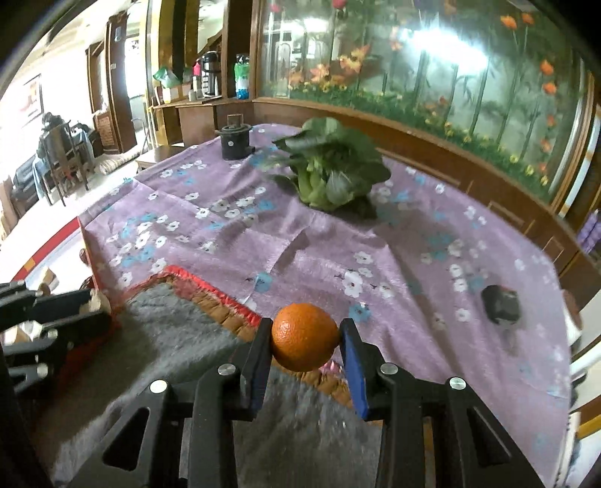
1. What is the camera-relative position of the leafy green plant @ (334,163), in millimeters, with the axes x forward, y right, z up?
(246, 37, 119)
